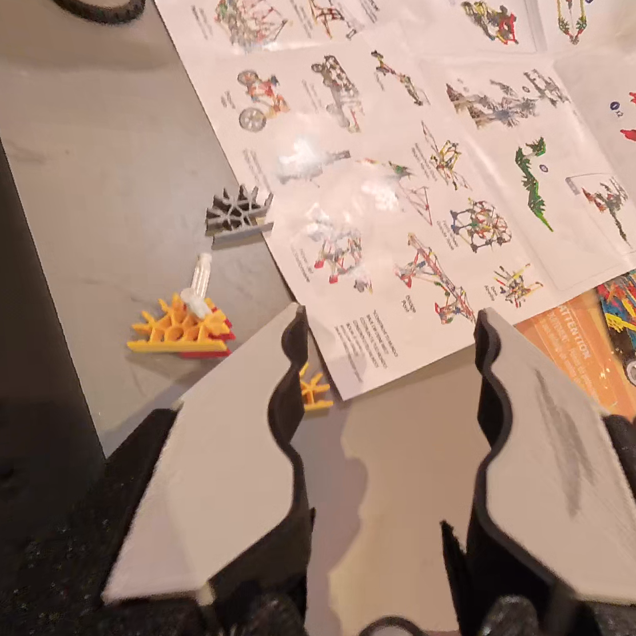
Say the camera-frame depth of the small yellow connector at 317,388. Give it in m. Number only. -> 0.209
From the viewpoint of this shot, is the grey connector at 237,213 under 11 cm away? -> no
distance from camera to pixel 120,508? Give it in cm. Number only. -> 7.6
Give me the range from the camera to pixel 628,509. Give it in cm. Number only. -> 6.3
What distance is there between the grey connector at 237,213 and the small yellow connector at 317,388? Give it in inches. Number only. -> 3.6
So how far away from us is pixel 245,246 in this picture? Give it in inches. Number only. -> 9.1
